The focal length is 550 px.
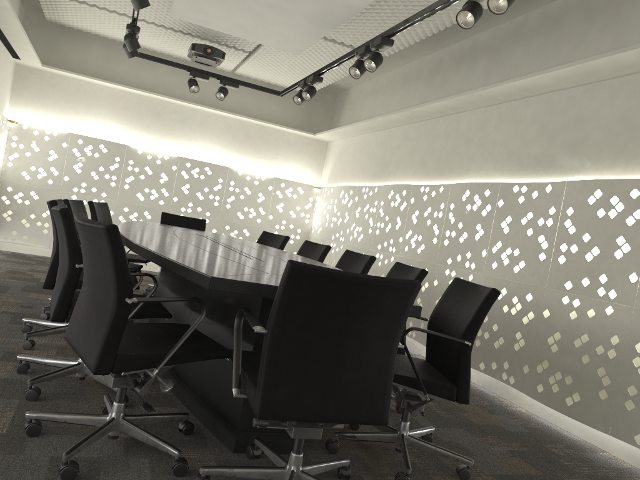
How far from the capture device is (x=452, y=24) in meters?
4.02

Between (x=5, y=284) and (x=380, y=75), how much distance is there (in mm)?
4225

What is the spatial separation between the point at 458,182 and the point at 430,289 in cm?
89

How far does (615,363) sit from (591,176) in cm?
108

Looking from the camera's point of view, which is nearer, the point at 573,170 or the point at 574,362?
the point at 574,362

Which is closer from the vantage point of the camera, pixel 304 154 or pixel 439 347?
pixel 439 347

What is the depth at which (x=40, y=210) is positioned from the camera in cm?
605

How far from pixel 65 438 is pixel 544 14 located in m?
3.83

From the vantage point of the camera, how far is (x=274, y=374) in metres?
1.53

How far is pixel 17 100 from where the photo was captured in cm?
602

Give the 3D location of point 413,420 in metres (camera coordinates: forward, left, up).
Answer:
(2.77, -0.47, -0.90)

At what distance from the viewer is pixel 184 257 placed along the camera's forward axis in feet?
6.84

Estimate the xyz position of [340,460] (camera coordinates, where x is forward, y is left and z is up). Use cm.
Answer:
(190, -7, -76)

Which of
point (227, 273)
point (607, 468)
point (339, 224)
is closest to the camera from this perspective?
point (227, 273)

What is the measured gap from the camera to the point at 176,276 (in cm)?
279

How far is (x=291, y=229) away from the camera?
23.4 ft

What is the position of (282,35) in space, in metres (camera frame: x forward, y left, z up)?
(3.90, 0.27, 1.44)

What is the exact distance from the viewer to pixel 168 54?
247 inches

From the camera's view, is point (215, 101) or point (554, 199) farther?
point (215, 101)

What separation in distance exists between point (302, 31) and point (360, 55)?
46cm

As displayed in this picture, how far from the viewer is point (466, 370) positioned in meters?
2.06

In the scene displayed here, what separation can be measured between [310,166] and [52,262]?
4.78 m

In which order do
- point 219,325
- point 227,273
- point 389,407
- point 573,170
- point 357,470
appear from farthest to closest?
point 573,170, point 219,325, point 357,470, point 227,273, point 389,407
